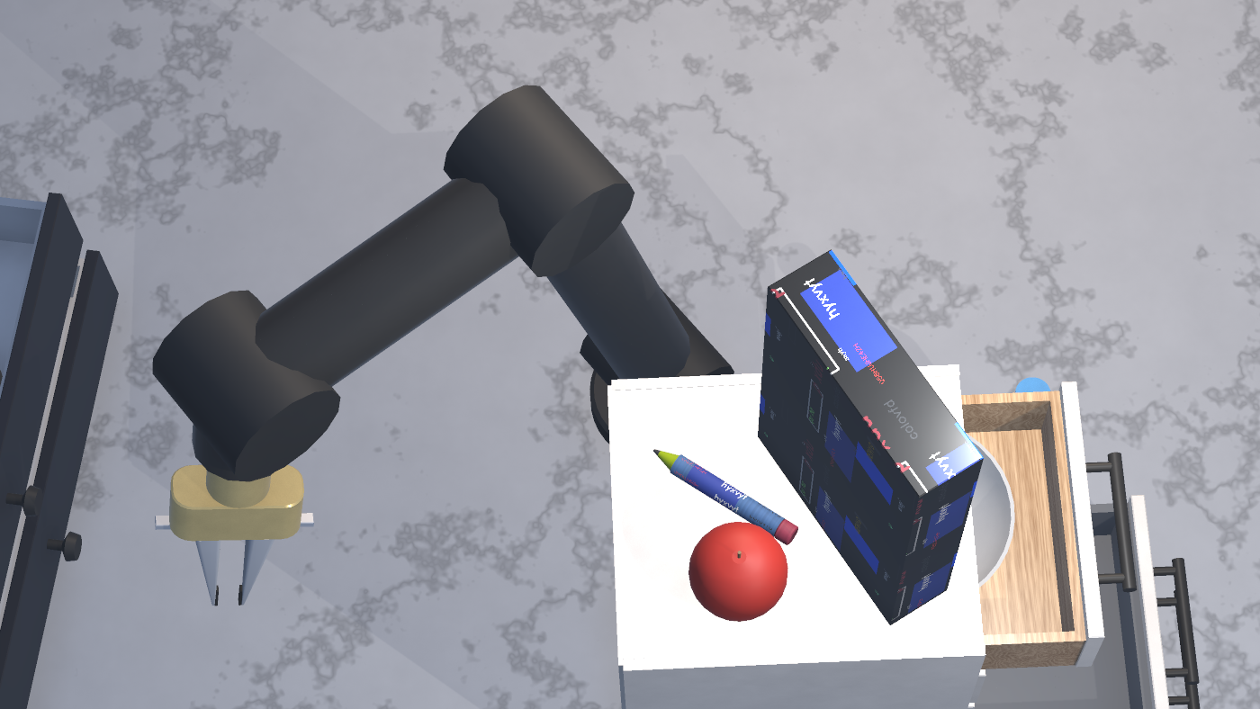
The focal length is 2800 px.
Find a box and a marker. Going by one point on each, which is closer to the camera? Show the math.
Box: pixel (864, 437), depth ≈ 190.0 cm
Marker: pixel (729, 497), depth ≈ 214.5 cm
Compare the depths: 190.0 < 214.5
Closer to the camera: box
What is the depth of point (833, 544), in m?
2.143
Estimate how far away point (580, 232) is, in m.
2.084
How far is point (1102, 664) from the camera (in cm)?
247.7
